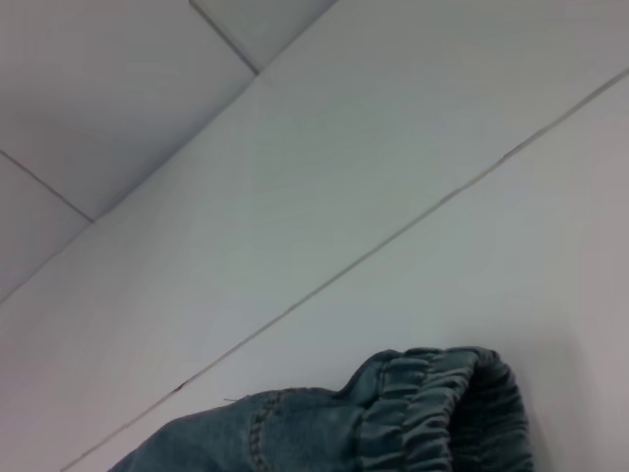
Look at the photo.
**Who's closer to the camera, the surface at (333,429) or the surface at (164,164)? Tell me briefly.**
Going with the surface at (333,429).

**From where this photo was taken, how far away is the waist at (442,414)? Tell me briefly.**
Estimated at 8.6 inches.

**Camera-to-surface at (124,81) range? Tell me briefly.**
The surface at (124,81) sits about 33.8 inches away.

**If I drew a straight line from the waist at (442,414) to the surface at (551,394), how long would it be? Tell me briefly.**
approx 2.2 inches

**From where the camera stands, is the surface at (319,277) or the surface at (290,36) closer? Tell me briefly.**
It looks like the surface at (319,277) is nearer.

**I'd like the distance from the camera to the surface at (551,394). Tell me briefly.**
9.6 inches from the camera.

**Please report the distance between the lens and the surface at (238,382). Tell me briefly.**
It's roughly 16.0 inches from the lens.

